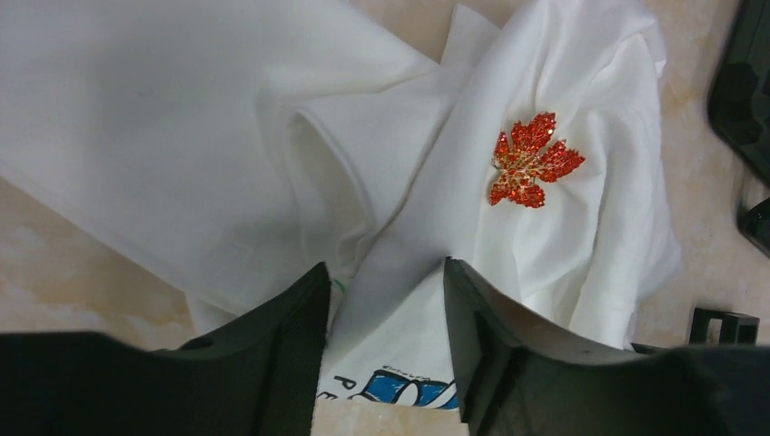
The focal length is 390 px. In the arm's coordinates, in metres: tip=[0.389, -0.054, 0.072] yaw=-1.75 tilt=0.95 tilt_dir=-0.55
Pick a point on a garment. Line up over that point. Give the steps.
Garment: at (244, 136)
Going straight down, the gripper lands at: (391, 268)
Error right in the image ≈ -0.051 m
Error up in the image ≈ 0.048 m
Image right, in the arm's axes = (cos(yaw), sin(yaw)) = (cos(-1.75), sin(-1.75)) = (-0.178, -0.984)
Image up, in the arm's axes = (-sin(yaw), cos(yaw)) = (0.984, -0.178)
Move = error right · image right + error up · image up = -0.051 · (-0.178, -0.984) + 0.048 · (0.984, -0.178) = (0.056, 0.042) m
New position = tip + move = (0.389, -0.054) + (0.056, 0.042) = (0.445, -0.012) m
Length of the move = √(0.056² + 0.042²) = 0.070 m
Already lined up (within 0.02 m)? 0.070 ≥ 0.02, so no
